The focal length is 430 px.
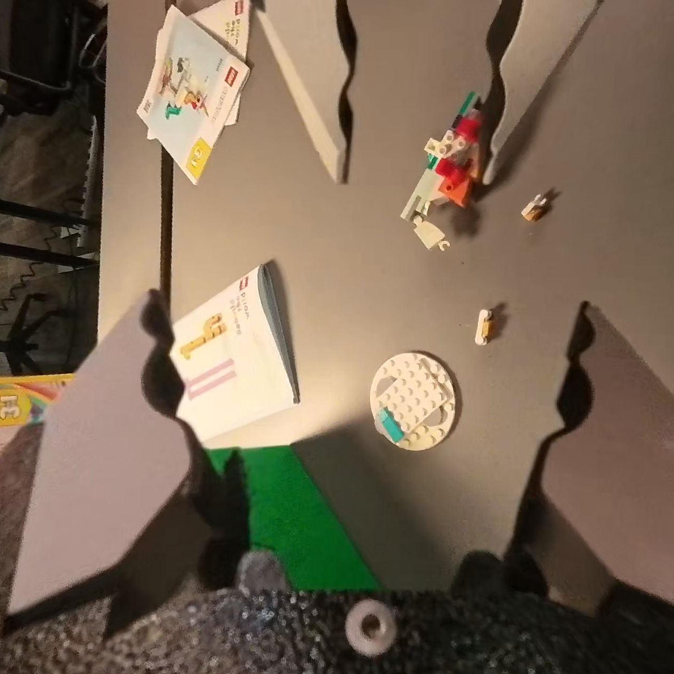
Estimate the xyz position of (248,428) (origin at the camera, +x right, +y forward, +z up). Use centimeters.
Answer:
(-7.7, 39.1, -8.2)

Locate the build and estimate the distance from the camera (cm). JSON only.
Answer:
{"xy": [450, 158], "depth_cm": 24.3}

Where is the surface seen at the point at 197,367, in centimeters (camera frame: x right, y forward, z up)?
(-13.2, 42.2, -2.9)

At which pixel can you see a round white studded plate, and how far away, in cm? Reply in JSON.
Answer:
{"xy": [414, 400], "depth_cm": 27.4}

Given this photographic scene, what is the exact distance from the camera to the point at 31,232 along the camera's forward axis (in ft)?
9.903

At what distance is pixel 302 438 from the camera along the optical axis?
34.8 cm

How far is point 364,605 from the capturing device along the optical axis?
0.052 m

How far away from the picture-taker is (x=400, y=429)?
0.280 m

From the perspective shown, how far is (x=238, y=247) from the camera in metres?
0.410

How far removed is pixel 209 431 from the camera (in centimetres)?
42.2

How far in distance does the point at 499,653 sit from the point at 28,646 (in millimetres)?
56

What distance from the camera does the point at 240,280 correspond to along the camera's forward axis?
389 mm

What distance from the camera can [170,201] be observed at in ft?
1.664
